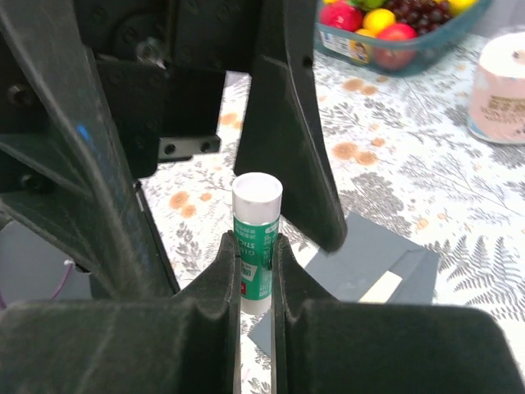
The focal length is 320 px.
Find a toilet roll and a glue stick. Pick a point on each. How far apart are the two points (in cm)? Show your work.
Toilet roll: at (496, 110), depth ≈ 41.5 cm
Glue stick: at (257, 190), depth ≈ 12.5 cm
Offset in the image plane ≈ 32.7 cm
Depth offset = 41.5 - 12.5 = 29.0 cm
Distance = √(offset in the image plane² + depth offset²) = √(32.7² + 29.0²) = 43.7 cm
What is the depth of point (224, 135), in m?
0.663
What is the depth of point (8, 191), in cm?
11.0
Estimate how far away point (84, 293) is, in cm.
52.4
